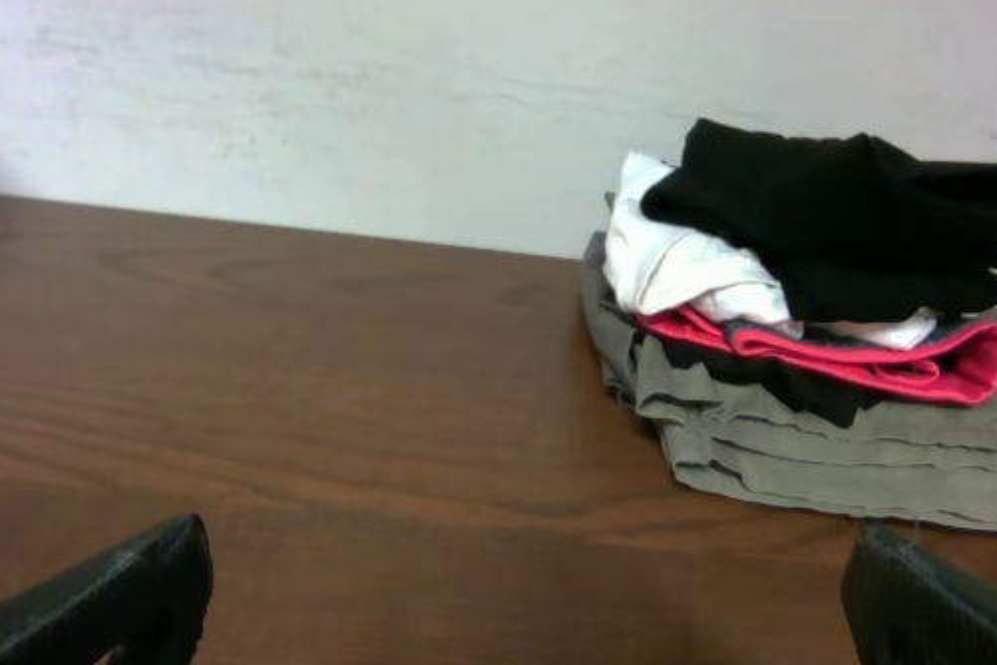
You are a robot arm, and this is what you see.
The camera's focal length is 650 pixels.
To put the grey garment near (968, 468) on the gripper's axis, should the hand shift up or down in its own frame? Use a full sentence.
For pointing at the grey garment near (968, 468), the required vertical shift in the gripper's frame is down.
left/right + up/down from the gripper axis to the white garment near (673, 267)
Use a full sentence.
The in-plane displacement from the gripper axis to the white garment near (673, 267) amounts to 0.081 m right and 0.046 m down.
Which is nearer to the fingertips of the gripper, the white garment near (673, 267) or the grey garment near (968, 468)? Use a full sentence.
Out of the white garment near (673, 267) and the grey garment near (968, 468), the TCP is closer to the white garment.
